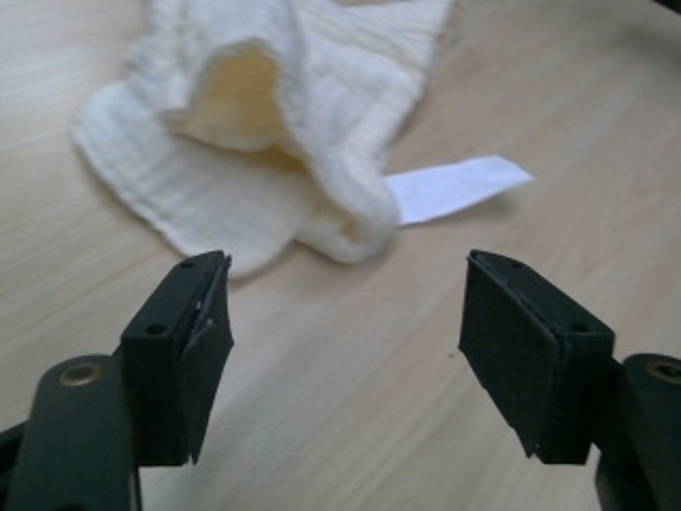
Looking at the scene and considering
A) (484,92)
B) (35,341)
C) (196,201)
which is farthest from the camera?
(484,92)

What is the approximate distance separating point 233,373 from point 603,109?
11.38 inches

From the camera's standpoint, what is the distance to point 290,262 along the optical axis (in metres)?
0.171

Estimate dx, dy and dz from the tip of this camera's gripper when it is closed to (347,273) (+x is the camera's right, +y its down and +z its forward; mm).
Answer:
(2, 0, 63)

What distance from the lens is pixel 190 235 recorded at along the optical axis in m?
0.165

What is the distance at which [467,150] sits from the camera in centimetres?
24.1

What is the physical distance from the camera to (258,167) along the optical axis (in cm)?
19.3

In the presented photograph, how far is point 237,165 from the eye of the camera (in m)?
0.191

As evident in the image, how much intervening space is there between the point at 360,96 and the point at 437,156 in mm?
51

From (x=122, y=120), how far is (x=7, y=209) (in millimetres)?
60

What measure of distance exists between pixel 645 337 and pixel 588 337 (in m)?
0.158

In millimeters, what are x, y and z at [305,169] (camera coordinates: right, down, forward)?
(-15, -37, 196)

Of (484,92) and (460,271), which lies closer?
(460,271)

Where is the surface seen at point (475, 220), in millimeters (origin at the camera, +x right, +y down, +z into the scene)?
(60, -16, 213)

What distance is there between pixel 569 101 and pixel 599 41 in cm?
11.1

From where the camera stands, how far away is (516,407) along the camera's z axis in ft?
0.272

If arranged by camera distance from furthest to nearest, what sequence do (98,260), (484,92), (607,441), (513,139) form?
(484,92) → (513,139) → (98,260) → (607,441)

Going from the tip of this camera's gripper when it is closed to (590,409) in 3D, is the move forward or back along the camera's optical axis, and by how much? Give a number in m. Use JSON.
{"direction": "back", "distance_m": 0.039}

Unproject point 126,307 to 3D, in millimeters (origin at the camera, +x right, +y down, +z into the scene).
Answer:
(-69, 17, 143)

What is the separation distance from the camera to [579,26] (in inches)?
14.84

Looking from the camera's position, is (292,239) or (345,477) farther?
(292,239)

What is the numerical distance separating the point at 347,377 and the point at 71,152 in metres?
0.137

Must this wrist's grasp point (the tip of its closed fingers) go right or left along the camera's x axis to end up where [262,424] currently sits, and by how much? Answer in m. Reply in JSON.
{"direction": "left", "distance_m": 0.024}

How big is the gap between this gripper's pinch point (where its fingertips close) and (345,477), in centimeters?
6.2

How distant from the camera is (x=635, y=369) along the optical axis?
0.069m

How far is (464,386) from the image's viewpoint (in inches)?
6.39

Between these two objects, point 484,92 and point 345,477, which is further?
point 484,92
